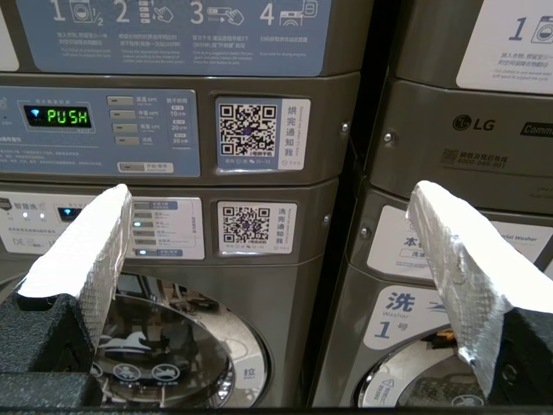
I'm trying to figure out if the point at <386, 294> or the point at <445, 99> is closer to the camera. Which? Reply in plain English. That's the point at <445, 99>.
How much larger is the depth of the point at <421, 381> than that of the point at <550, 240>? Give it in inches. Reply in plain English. Looks like 7.8 inches.
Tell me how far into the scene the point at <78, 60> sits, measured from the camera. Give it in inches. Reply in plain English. Estimated at 13.7 inches.
